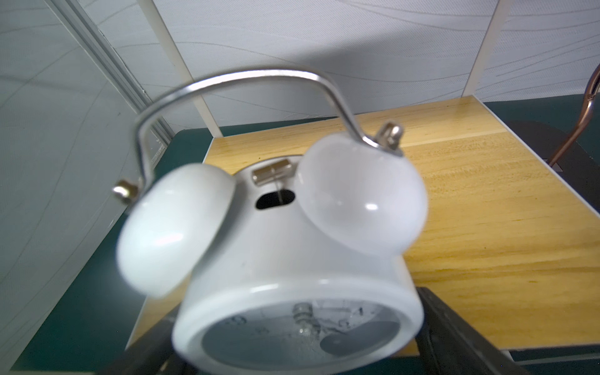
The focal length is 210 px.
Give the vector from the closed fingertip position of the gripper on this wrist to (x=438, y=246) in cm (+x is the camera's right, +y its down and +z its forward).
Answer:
(8.3, -1.3, 4.3)

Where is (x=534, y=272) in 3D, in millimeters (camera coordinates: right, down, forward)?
(133, 47, 120)

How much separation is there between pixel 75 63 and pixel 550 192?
70.8cm

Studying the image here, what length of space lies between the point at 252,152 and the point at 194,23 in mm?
352

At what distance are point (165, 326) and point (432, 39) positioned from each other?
535 mm

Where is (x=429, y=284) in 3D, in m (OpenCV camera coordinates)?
(0.075, 0.055, 0.124)

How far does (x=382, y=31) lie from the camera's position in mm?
398

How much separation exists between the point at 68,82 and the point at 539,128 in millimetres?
871

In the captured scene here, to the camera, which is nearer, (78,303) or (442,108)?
(442,108)

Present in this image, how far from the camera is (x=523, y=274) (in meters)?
0.120

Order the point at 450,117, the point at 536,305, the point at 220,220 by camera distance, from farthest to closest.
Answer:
the point at 450,117, the point at 536,305, the point at 220,220

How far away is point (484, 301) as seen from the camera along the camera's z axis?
114mm

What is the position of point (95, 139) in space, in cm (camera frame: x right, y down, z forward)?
(-43.1, -8.7, 43.6)

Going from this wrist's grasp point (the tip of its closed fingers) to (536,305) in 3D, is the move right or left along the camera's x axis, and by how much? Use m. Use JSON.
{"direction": "right", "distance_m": 0.117}

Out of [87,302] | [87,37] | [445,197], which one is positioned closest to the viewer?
[445,197]

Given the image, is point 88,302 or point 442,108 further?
point 88,302

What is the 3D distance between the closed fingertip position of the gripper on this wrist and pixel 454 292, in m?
0.085

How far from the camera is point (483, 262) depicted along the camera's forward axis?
0.127 meters

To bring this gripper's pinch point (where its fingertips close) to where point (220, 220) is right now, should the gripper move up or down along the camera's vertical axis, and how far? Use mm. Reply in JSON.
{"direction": "up", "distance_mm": 42}

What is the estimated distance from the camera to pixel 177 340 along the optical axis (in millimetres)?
59

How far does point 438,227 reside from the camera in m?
0.145

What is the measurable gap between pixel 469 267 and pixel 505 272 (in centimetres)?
1.8

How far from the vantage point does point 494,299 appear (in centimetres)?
11.4

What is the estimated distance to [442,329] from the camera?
66 millimetres

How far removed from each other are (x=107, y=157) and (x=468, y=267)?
2.057ft

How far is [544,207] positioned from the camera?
0.141 meters

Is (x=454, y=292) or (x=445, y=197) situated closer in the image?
(x=454, y=292)
